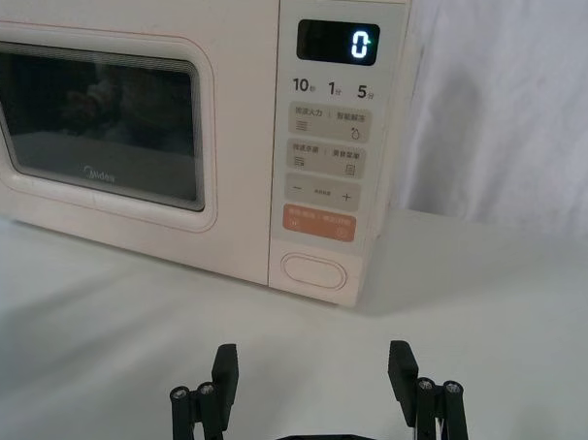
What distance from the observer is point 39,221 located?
407 mm

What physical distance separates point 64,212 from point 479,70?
54.4 cm

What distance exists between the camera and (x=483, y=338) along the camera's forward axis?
1.063ft

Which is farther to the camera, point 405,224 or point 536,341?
point 405,224

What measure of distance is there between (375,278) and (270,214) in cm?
14.5

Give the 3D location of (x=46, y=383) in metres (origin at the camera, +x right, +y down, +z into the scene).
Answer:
(-0.169, 0.112, 0.257)

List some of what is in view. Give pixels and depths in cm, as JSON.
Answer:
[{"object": "wide pill-shaped button", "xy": [315, 271], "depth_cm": 32.1}]

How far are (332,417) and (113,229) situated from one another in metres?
0.27

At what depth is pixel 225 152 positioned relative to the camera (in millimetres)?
302

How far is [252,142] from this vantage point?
0.954 feet

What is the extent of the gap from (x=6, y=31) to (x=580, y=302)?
578 mm

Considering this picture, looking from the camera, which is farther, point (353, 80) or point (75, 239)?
point (75, 239)

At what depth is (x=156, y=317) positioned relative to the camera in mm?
320

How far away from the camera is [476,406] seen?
26.4cm

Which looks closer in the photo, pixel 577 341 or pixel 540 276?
pixel 577 341

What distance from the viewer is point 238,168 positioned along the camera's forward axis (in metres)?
0.30

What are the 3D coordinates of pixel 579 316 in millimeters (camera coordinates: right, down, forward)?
(273, 92, 359)

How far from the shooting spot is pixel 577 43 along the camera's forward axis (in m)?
0.48
